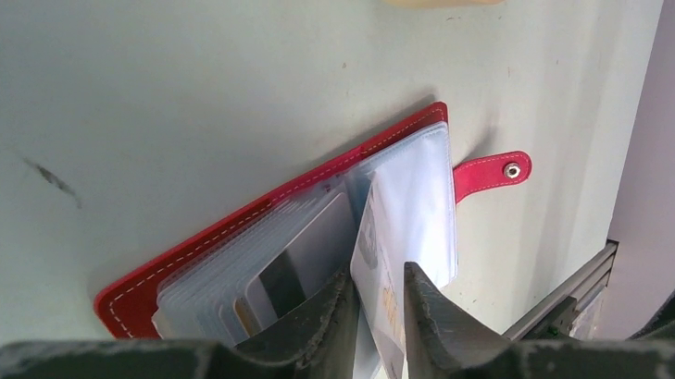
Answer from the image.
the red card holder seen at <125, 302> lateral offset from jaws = 6.8 cm to the left
